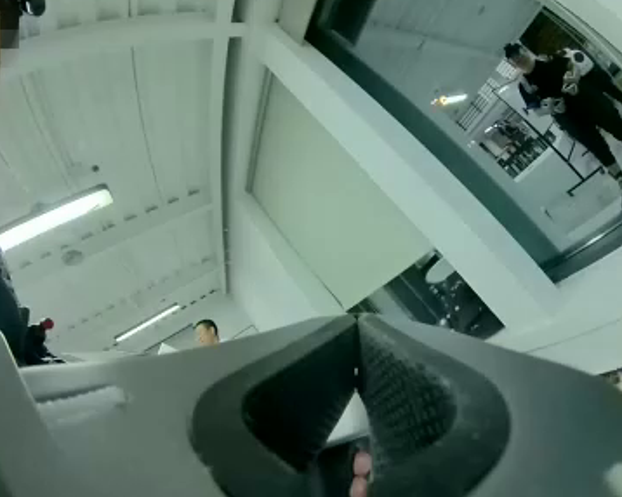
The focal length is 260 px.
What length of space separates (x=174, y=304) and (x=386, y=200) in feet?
12.910

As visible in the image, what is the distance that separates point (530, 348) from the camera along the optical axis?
81.1 cm

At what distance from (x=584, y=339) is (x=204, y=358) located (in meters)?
1.123

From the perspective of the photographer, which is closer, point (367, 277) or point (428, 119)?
point (428, 119)

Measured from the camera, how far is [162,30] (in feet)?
3.437

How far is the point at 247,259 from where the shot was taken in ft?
10.730

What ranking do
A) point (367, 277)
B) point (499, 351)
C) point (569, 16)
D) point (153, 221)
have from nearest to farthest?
1. point (499, 351)
2. point (569, 16)
3. point (367, 277)
4. point (153, 221)

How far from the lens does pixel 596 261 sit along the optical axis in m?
0.649

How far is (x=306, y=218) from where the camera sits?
1997mm

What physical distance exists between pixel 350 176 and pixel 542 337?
3.921ft

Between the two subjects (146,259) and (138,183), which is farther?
(146,259)

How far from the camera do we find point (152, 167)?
206.6 cm

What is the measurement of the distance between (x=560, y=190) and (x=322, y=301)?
9.755 feet

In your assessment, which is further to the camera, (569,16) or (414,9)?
(414,9)

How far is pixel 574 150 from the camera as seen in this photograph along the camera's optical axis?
1.996 m

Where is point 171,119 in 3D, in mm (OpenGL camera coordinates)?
(-1103, 917, -1776)

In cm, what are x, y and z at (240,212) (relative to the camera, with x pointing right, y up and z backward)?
(-72.8, 34.9, -271.1)

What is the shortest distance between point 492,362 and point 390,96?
146.7 cm

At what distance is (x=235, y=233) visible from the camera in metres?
3.237

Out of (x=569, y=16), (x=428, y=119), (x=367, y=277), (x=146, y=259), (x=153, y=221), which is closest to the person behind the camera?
(x=569, y=16)

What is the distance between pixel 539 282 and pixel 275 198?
1.988 metres

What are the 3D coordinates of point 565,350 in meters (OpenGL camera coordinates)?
(0.884, -0.435, -0.688)

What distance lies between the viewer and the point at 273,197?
7.548 ft
